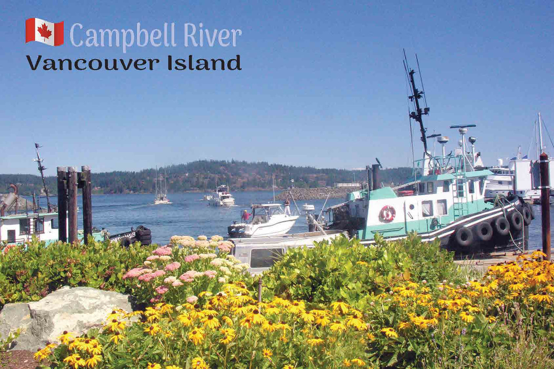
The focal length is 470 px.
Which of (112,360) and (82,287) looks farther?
(82,287)

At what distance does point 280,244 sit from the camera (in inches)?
557

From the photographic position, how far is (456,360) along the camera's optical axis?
4.41 meters

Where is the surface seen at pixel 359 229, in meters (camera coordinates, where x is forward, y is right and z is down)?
(22.23, 3.91, 2.13)

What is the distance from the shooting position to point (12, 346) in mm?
6230

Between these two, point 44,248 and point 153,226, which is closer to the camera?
point 44,248

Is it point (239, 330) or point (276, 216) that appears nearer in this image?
point (239, 330)

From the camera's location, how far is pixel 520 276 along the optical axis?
5.25 meters

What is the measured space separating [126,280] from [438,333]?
5.41 m

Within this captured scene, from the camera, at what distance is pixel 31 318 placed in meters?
6.57

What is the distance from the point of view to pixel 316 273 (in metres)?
6.71

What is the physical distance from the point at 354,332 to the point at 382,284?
2395 mm

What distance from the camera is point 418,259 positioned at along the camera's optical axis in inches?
320

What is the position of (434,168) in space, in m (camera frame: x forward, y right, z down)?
(22.89, 7.70, -0.81)

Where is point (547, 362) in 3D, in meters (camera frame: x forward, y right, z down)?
(4.46, 2.57, 1.69)

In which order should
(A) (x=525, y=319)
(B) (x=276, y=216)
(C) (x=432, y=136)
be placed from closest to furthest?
(A) (x=525, y=319) → (C) (x=432, y=136) → (B) (x=276, y=216)

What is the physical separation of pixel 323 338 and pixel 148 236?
85.4 ft

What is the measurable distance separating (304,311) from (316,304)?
1646 millimetres

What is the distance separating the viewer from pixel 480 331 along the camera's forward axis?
4.55 metres

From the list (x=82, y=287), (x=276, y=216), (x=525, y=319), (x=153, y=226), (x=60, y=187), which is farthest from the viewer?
(x=153, y=226)

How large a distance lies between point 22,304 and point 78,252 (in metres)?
1.48

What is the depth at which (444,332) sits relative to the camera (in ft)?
14.3

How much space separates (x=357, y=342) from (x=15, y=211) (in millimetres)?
24319
